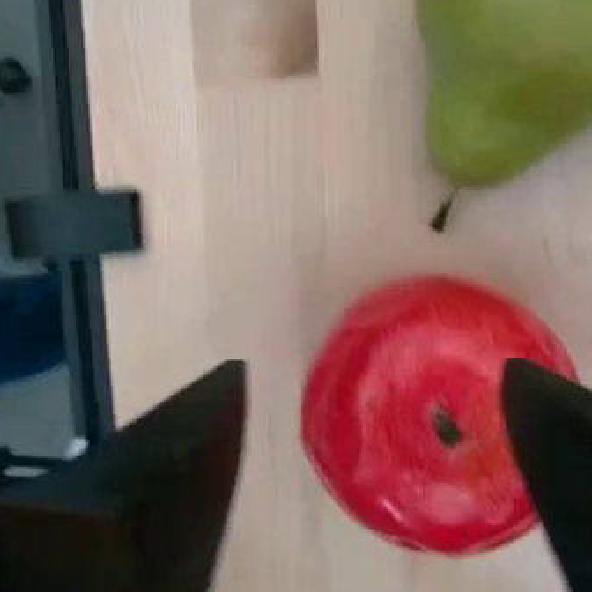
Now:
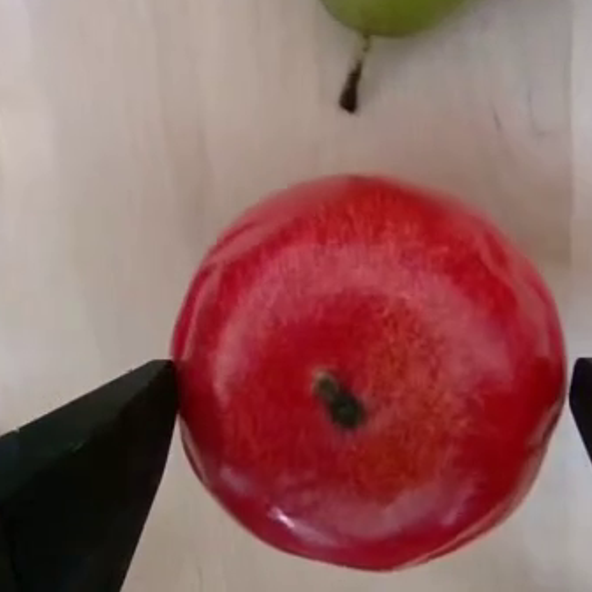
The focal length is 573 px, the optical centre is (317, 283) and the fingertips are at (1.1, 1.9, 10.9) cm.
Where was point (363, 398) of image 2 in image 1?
[461, 427]
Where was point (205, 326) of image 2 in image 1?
[352, 368]
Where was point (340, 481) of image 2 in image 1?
[441, 481]
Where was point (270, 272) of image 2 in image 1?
[404, 337]
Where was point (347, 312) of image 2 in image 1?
[457, 370]
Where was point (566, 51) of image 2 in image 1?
out of view
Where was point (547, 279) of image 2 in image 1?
[576, 361]
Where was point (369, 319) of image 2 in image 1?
[470, 376]
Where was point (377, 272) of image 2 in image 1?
[477, 346]
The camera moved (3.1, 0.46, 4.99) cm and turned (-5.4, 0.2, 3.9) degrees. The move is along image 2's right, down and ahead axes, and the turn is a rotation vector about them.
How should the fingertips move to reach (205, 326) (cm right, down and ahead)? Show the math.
Same point in image 1: (352, 368)
Lens distortion: small
With the camera's turn undone = (352, 368) rotated by (5.4, -0.2, -3.9) degrees = (353, 311)
Parallax in x = 353 - 205 = 148 px
Pixels from centre = 353 - 317 = 36 px
Depth = (focal length * move right - pixels from centre * move ahead) / parallax = (573 * 3.1 - 36 * 4.99) / 148 = (1776.3 - 179.64) / 148 = 1596.66 / 148 = 10.8 cm
Right of the camera = (x - centre x) * depth / focal length = (205 - 317) * 10.8 / 573 = -2.1 cm
Down from the camera = (y - centre y) * depth / focal length = (326 - 283) * 10.8 / 573 = 0.8 cm
Offset = (right, down, depth) - fingertips = (-2.1, 0.8, 10.8) - (1.1, 1.9, 10.9) = (-3.2, -1.1, -0.1) cm
Is that point where the fingertips would close? maybe
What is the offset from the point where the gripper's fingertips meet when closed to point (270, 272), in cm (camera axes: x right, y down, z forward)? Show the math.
Same point in image 1: (404, 337)
Lens distortion: small
With the camera's turn undone = (404, 337) rotated by (5.4, -0.2, -3.9) degrees = (403, 277)
Parallax in x = 403 - 270 = 133 px
Pixels from centre = 403 - 317 = 86 px
Depth = (focal length * move right - pixels from centre * move ahead) / parallax = (573 * 3.1 - 86 * 4.99) / 133 = (1776.3 - 429.14) / 133 = 1347.16 / 133 = 10.1 cm
Right of the camera = (x - centre x) * depth / focal length = (270 - 317) * 10.1 / 573 = -0.8 cm
Down from the camera = (y - centre y) * depth / focal length = (272 - 283) * 10.1 / 573 = -0.2 cm
Offset = (right, down, depth) - fingertips = (-0.8, -0.2, 10.1) - (1.1, 1.9, 10.9) = (-1.9, -2.1, -0.8) cm
Is that point where the fingertips would close? no
